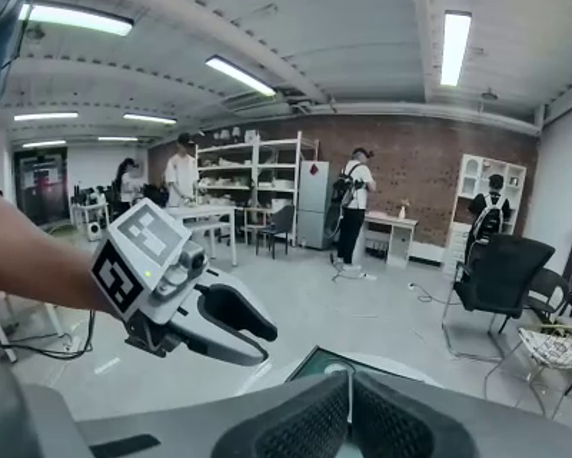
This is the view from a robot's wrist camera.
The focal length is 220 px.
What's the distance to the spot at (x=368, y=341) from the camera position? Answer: Approximately 4.6ft.
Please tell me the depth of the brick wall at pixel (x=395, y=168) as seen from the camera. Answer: Maybe 11.2ft.
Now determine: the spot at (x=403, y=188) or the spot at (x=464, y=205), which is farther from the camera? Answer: The spot at (x=403, y=188) is deeper.
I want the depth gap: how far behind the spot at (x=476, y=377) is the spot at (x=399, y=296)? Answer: Depth difference is 4.0ft.
